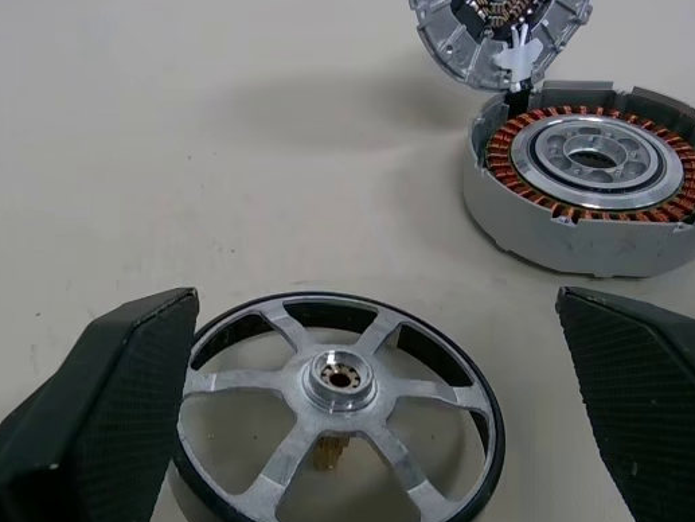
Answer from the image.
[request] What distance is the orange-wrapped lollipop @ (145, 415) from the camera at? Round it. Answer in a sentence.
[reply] I can't see the orange-wrapped lollipop here.
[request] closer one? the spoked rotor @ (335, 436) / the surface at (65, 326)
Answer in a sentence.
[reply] In the comparison between the spoked rotor @ (335, 436) and the surface at (65, 326), the closer to the camera is the spoked rotor @ (335, 436).
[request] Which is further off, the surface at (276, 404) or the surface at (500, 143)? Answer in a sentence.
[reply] Comparing the surface at (276, 404) with the surface at (500, 143), the object at greater depth is the surface at (500, 143).
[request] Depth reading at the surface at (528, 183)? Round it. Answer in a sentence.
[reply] The range from the camera to the surface at (528, 183) is 19 centimeters.
